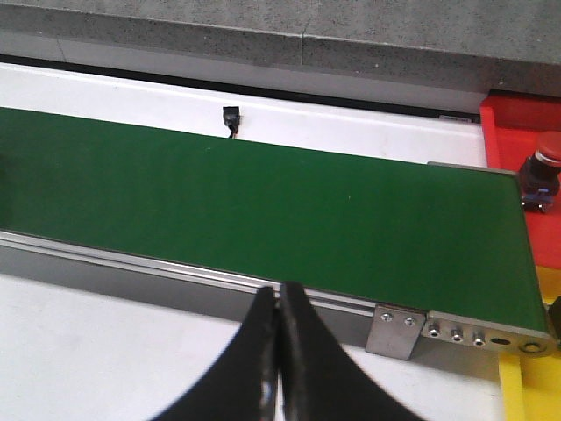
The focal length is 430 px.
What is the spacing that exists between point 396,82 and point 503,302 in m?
0.32

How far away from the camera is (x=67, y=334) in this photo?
0.36 m

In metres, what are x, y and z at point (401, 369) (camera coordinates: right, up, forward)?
(0.094, -0.129, 0.332)

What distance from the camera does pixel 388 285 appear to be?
0.991 feet

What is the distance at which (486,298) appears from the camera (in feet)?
0.96

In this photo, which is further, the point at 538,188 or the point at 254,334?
the point at 538,188

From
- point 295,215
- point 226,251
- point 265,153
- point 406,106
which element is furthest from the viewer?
point 406,106

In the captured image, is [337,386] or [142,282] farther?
[142,282]

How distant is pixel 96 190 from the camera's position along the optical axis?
1.222 ft

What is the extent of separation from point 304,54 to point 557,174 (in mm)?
295

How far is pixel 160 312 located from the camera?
37.0 cm

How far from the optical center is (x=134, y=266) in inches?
13.14

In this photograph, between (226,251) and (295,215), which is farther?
(295,215)

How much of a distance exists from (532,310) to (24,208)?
391mm

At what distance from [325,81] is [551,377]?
390mm

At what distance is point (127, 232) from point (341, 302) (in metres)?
0.17

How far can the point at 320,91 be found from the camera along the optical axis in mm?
564

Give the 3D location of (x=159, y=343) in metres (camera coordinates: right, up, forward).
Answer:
(-0.096, -0.116, 0.352)

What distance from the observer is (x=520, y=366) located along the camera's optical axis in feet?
0.98

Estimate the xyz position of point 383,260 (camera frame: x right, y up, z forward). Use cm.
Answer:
(7.7, -4.4, 31.6)

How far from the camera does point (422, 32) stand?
1.641ft

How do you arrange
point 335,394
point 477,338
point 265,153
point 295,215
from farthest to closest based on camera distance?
point 265,153
point 295,215
point 477,338
point 335,394

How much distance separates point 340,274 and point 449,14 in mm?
392
